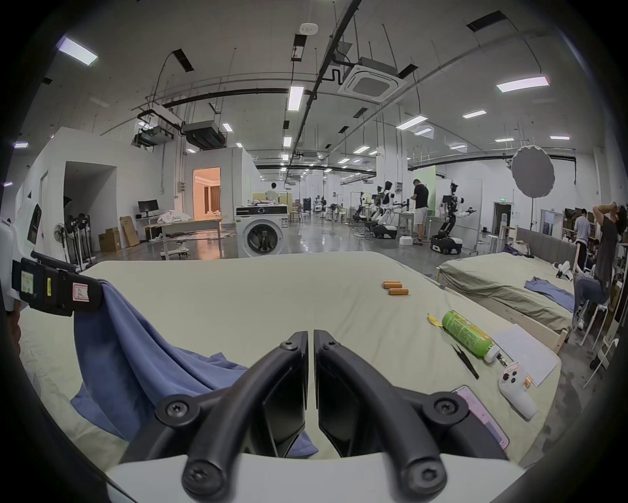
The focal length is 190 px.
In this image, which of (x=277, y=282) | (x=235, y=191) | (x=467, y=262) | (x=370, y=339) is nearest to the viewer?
(x=370, y=339)

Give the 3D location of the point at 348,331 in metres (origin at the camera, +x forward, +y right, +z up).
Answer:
(0.405, 0.080, -0.185)

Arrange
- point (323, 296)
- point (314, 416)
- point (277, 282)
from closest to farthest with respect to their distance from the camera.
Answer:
point (314, 416), point (323, 296), point (277, 282)

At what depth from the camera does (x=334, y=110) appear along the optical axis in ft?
21.397

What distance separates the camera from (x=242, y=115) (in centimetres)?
649.1

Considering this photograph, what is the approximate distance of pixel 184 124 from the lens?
4192 millimetres

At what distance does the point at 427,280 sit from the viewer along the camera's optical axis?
0.700 meters

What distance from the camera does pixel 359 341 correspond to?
371mm

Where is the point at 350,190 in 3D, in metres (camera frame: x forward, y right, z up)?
(7.909, 1.599, 2.763)

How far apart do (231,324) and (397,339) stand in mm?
401

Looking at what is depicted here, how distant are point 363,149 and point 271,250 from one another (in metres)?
7.355

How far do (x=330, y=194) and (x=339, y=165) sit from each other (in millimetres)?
1557

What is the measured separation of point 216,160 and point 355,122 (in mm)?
6663

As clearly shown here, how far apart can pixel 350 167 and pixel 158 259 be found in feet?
26.582

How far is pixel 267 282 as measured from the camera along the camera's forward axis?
2.211 ft

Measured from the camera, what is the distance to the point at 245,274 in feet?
2.447

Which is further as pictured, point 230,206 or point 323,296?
point 230,206

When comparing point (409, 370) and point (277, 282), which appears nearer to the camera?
point (409, 370)

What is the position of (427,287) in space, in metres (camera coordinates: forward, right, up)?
(0.631, 0.440, -0.136)

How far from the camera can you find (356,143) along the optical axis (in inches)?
308.21

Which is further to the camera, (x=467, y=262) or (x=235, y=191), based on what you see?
(x=235, y=191)

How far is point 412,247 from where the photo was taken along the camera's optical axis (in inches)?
151.58

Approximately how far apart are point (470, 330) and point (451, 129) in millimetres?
10188
